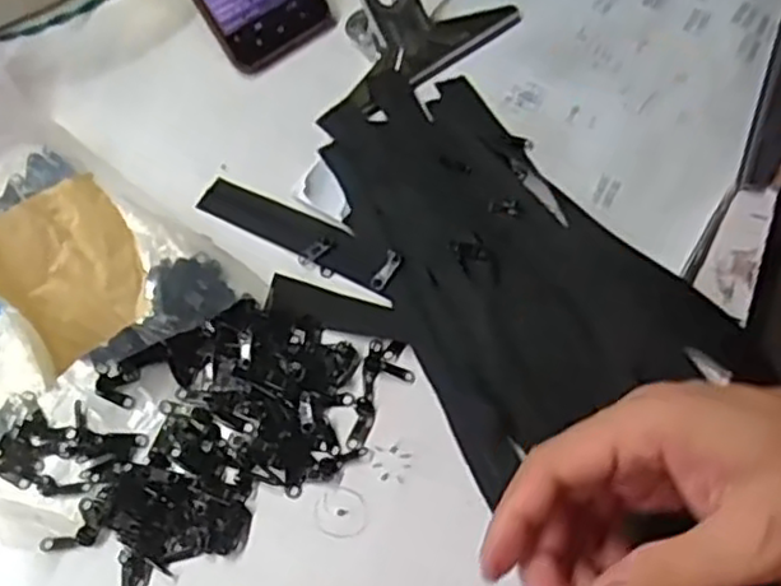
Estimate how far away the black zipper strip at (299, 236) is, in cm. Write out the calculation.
Edge pixels: (207, 188), (391, 280)
Real size ≈ 11.8 cm
Size in pixels = √((391 - 207)² + (280 - 188)²) = 206 px
Focal length ≈ 810 px
Distance = focal length × real size / size in pixels = 810 × 11.8 / 206 = 46.4 cm
